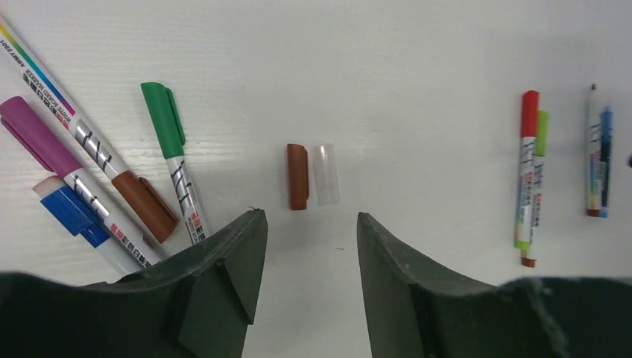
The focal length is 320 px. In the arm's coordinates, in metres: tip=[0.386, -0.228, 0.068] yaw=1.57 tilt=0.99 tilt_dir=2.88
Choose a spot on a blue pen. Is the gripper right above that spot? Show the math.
Blue pen: at (607, 115)
Going straight down, the gripper lands at: (278, 212)
Offset right in the picture ≈ 0.347 m
Offset up in the picture ≈ 0.096 m
Picture right, in the arm's axes = (cos(yaw), sin(yaw)) = (cos(1.57), sin(1.57)) = (0.001, 1.000)
Picture up, in the arm's axes = (-sin(yaw), cos(yaw)) = (-1.000, 0.001)
Move = offset right × picture right + offset up × picture up = 0.347 × (0.001, 1.000) + 0.096 × (-1.000, 0.001) = (-0.096, 0.347) m
New position = tip + move = (0.386, -0.228) + (-0.096, 0.347) = (0.290, 0.119) m
Distance to move = √((-0.096)² + 0.347²) = 0.360 m
Lined up (within 0.02 m)? 0.360 ≥ 0.02, so no
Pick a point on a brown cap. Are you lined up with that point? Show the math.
Brown cap: at (137, 190)
Going straight down, the gripper lands at: (278, 212)
Offset right in the picture ≈ -0.079 m
Offset up in the picture ≈ 0.012 m
Picture right, in the arm's axes = (cos(yaw), sin(yaw)) = (cos(1.57), sin(1.57)) = (0.001, 1.000)
Picture up, in the arm's axes = (-sin(yaw), cos(yaw)) = (-1.000, 0.001)
Move = offset right × picture right + offset up × picture up = -0.079 × (0.001, 1.000) + 0.012 × (-1.000, 0.001) = (-0.012, -0.079) m
New position = tip + move = (0.386, -0.228) + (-0.012, -0.079) = (0.374, -0.307) m
Distance to move = √((-0.012)² + (-0.079)²) = 0.080 m
Lined up (within 0.02 m)? 0.080 ≥ 0.02, so no
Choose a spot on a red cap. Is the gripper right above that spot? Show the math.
Red cap: at (532, 95)
Going straight down, the gripper lands at: (278, 212)
Offset right in the picture ≈ 0.227 m
Offset up in the picture ≈ 0.101 m
Picture right, in the arm's axes = (cos(yaw), sin(yaw)) = (cos(1.57), sin(1.57)) = (0.001, 1.000)
Picture up, in the arm's axes = (-sin(yaw), cos(yaw)) = (-1.000, 0.001)
Move = offset right × picture right + offset up × picture up = 0.227 × (0.001, 1.000) + 0.101 × (-1.000, 0.001) = (-0.101, 0.227) m
New position = tip + move = (0.386, -0.228) + (-0.101, 0.227) = (0.285, -0.001) m
Distance to move = √((-0.101)² + 0.227²) = 0.248 m
Lined up (within 0.02 m)? 0.248 ≥ 0.02, so no
